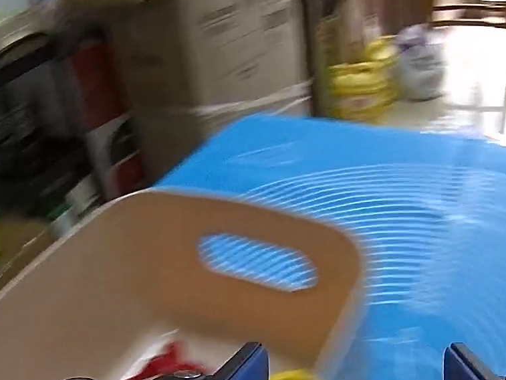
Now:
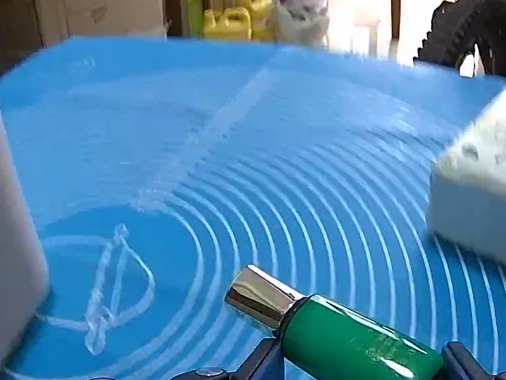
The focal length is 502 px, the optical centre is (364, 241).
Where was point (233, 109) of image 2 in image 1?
[459, 212]
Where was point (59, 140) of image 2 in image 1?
hidden
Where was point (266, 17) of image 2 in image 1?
[390, 66]
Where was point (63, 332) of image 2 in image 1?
out of view
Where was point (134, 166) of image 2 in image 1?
[392, 267]
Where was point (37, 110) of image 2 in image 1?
[259, 197]
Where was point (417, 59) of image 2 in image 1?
out of view
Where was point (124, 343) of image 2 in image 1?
out of view
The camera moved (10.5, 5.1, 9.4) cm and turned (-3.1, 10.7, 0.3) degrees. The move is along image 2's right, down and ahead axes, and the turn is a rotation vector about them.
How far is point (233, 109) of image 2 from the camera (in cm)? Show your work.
In image 1: (459, 212)
Lens distortion: too large to triangulate
Estimated depth ≈ 37.7 cm
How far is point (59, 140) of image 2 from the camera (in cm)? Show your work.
In image 1: hidden, so can't triangulate
Estimated depth ≈ 34.3 cm
